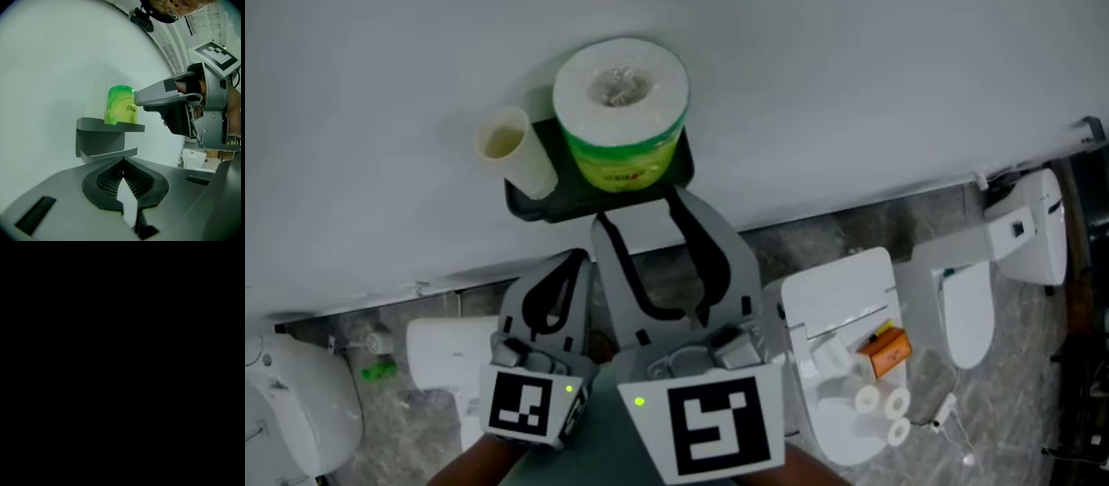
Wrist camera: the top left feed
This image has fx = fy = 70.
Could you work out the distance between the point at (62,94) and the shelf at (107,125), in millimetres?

About 141 millimetres apart.

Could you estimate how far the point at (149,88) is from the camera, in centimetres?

10 centimetres, roughly.

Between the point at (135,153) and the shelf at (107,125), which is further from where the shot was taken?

That's the point at (135,153).

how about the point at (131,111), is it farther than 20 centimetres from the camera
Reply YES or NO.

NO

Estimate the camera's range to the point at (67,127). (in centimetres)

Maybe 15 centimetres.

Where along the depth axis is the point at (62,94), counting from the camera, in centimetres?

14 centimetres from the camera.

